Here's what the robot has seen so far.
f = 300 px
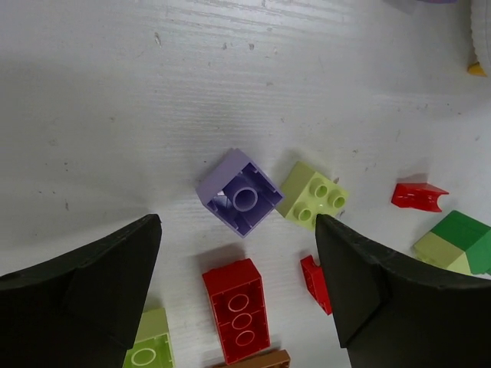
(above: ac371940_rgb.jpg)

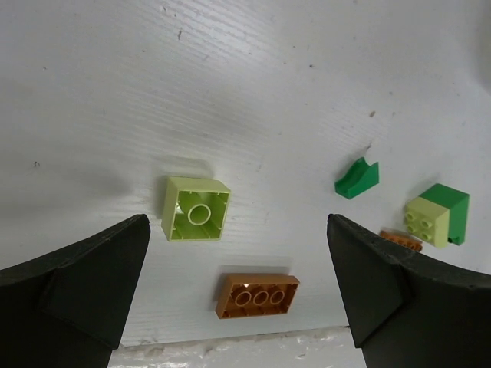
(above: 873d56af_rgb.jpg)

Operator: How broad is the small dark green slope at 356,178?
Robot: 2.1cm
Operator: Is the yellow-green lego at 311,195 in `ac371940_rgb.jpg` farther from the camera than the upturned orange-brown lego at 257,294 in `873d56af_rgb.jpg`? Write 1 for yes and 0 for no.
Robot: 0
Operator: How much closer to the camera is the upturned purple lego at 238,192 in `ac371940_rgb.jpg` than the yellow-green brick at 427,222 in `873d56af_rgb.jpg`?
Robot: 12.7cm
